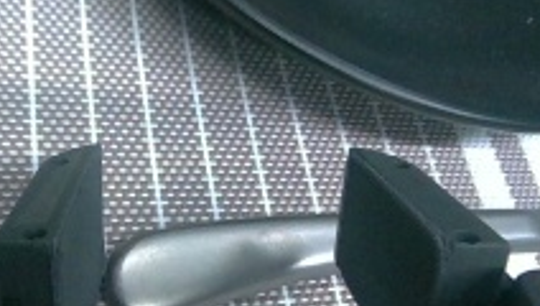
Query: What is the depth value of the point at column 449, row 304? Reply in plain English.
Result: About 7.5 cm.
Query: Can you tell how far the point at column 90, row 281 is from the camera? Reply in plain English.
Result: It's roughly 8.1 cm from the lens.
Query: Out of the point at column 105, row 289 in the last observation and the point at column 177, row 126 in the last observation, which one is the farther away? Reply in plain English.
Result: the point at column 177, row 126 in the last observation
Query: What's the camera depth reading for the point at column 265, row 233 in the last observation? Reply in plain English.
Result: Depth: 12.1 cm.
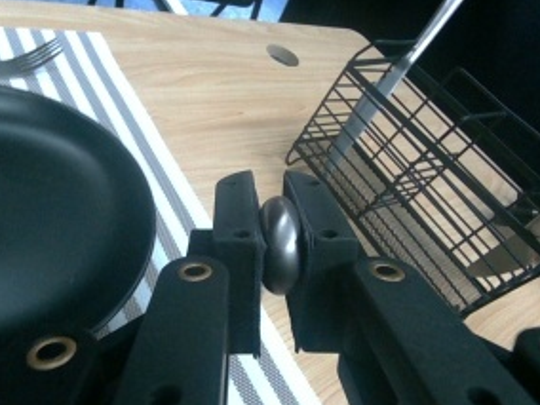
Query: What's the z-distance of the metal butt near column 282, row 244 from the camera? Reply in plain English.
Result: Roughly 8.7 cm.
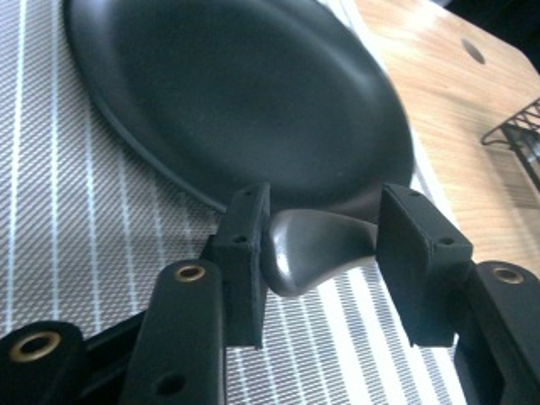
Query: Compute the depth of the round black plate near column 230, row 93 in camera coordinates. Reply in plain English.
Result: The camera is 21.4 cm from the round black plate near column 230, row 93.
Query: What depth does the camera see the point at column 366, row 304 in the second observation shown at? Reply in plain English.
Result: Somewhere near 6.8 cm.
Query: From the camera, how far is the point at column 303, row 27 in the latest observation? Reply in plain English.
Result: Its depth is about 27.3 cm.
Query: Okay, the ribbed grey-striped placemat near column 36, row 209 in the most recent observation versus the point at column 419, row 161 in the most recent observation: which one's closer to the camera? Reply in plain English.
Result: Pretty sure it's the ribbed grey-striped placemat near column 36, row 209 in the most recent observation.
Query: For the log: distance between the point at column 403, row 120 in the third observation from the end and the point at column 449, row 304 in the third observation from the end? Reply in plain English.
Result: roughly 9.1 cm
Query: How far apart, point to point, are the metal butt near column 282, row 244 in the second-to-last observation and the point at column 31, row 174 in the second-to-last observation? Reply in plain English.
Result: About 25.2 cm, straight-line.
